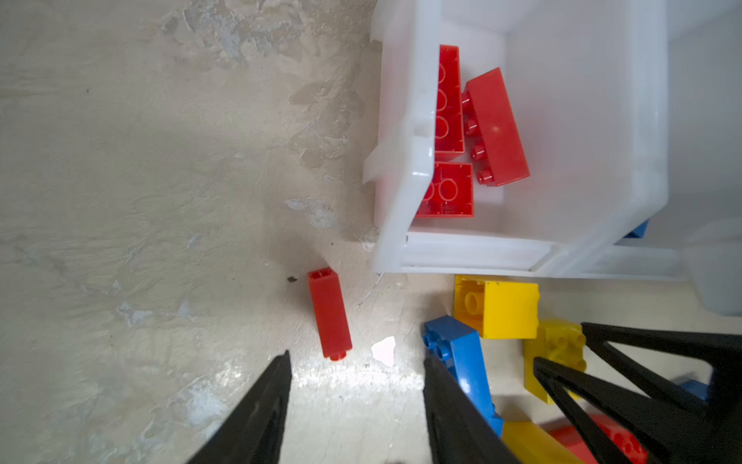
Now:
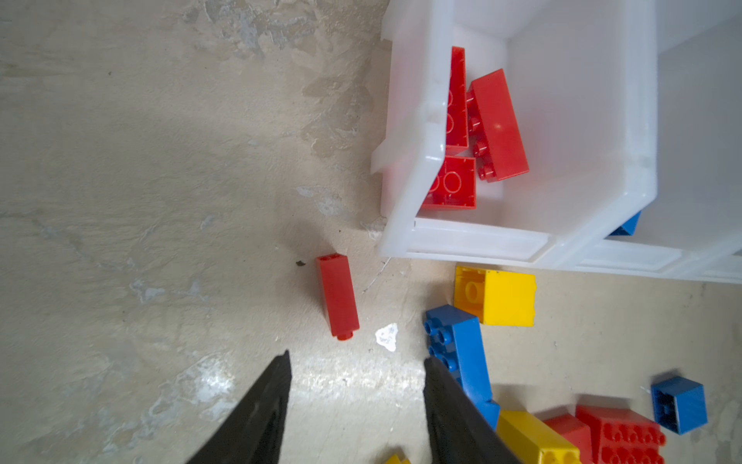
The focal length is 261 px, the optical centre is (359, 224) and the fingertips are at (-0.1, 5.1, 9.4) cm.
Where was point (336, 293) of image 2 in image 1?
[327, 312]
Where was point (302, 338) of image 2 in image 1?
[295, 356]
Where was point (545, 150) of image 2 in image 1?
[547, 153]
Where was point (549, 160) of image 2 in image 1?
[552, 163]
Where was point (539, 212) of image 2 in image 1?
[542, 218]
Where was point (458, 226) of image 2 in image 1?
[454, 238]
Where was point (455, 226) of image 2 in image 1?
[450, 238]
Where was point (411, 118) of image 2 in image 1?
[398, 129]
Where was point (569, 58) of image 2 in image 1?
[570, 54]
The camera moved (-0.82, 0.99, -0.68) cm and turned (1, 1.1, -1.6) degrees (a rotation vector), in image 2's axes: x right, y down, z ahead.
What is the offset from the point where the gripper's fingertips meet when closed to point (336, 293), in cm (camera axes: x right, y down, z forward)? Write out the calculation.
Match in image 1: (327, 312)
Lens distortion: small
With the camera's turn undone = (327, 312) rotated by (-1, -1.1, 1.6) degrees = (319, 316)
Disparity in y = 316 − 293 = 23 px
Pixels from centre = 316 − 224 = 92 px
Depth = (focal length × move down − pixels from centre × move ahead) ÷ disparity = (261 × 0.99 − 92 × (-0.68)) ÷ 23 = (258.39 − (-62.56)) ÷ 23 = 320.95 ÷ 23 = 14.0 cm
Right of the camera ≈ -1.2 cm
Down from the camera ≈ 3.5 cm
Offset = (right, down, depth) − fingertips = (-1.2, 3.5, 14.0) − (-0.1, 5.1, 9.4) = (-1.1, -1.6, 4.6) cm
If I closed now, would that point be between the fingertips? no
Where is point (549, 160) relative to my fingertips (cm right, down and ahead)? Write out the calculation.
Match in image 1: (552, 163)
Lens distortion: small
With the camera's turn undone = (552, 163) rotated by (-1, -1.1, 1.6) degrees = (545, 174)
Disparity in y = 174 − 160 = 14 px
Pixels from centre = 174 − 224 = -50 px
Depth = (focal length × move down − pixels from centre × move ahead) ÷ disparity = (261 × 0.99 − (-50) × (-0.68)) ÷ 14 = (258.39 − 34) ÷ 14 = 224.39 ÷ 14 = 16.0 cm
Right of the camera ≈ 11.8 cm
Down from the camera ≈ -3.7 cm
Offset = (right, down, depth) − fingertips = (11.8, -3.7, 16.0) − (-0.1, 5.1, 9.4) = (11.9, -8.8, 6.6) cm
If I closed now, would that point be between the fingertips? no
